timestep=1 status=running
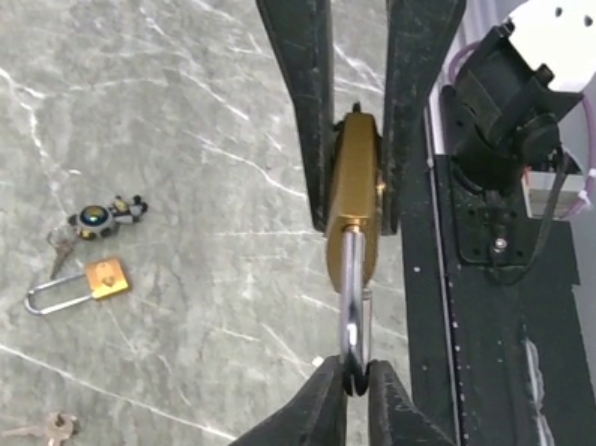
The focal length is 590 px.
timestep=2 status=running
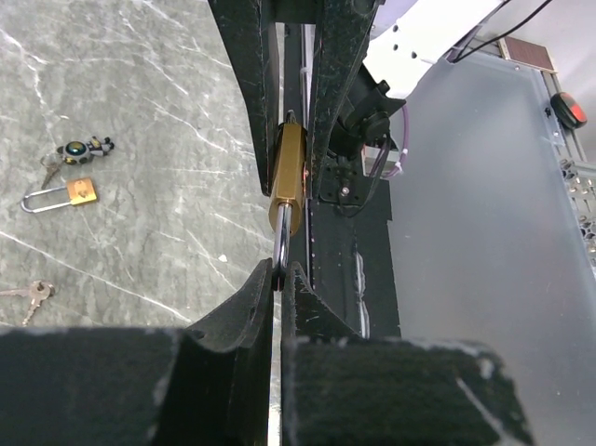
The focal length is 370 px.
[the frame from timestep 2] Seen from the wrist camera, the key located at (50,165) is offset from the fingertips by 28.3cm left.
